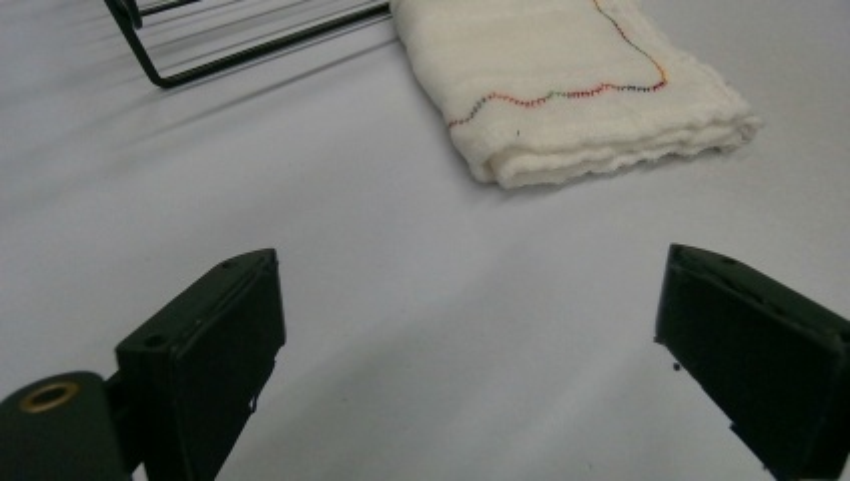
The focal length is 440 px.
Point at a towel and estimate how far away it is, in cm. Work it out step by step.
Position in the image: (570, 97)
Edges: (428, 94), (736, 94)
Apparent size = 736 - 428 = 308 px
Physical size: about 13.8 cm
Depth = focal length * physical size / apparent size = 440 * 13.8 / 308 = 19.7 cm
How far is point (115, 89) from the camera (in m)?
0.187
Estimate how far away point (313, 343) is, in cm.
13.1
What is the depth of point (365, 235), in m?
0.154
